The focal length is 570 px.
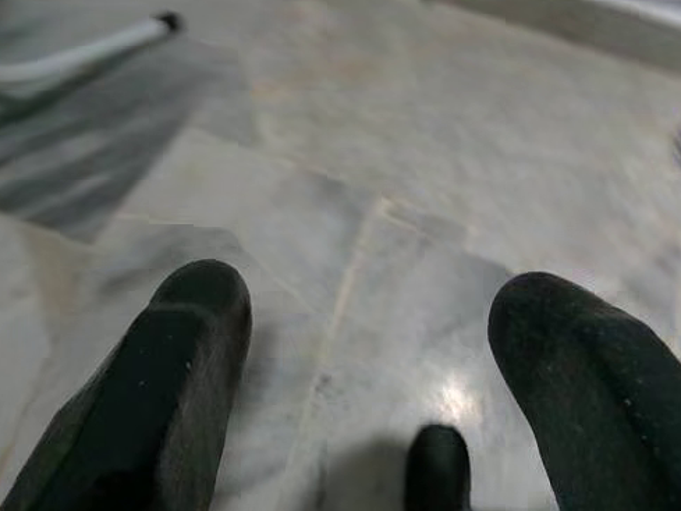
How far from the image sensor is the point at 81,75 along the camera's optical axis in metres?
0.808

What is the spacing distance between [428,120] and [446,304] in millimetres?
254

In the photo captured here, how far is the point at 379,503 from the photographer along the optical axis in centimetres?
62.4

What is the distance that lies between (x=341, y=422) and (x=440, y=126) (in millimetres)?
404

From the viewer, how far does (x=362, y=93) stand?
782 mm

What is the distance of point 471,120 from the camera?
763mm

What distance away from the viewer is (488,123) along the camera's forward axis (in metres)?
0.761

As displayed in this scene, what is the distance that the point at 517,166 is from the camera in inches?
28.99

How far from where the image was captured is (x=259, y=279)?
70.0 centimetres

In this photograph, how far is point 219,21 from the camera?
817 mm

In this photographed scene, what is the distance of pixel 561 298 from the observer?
0.284 feet

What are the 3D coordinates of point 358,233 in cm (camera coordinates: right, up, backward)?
(2.2, 2.8, -71.3)

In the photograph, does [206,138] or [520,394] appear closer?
[520,394]

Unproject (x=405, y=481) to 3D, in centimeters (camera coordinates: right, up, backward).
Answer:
(6.9, -24.0, -60.8)

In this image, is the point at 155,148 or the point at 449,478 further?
the point at 155,148

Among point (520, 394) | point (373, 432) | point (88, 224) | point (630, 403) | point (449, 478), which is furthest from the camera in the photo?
point (88, 224)

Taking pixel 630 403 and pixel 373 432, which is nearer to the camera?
pixel 630 403

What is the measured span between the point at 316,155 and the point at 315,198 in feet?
0.210

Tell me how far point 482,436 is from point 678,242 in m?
0.341

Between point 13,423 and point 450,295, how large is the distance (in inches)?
20.92

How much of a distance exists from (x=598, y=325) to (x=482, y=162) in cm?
69.5

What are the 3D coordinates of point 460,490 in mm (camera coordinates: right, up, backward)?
(117, -231, -561)

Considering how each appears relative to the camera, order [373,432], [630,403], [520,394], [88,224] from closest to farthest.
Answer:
[630,403] → [520,394] → [373,432] → [88,224]
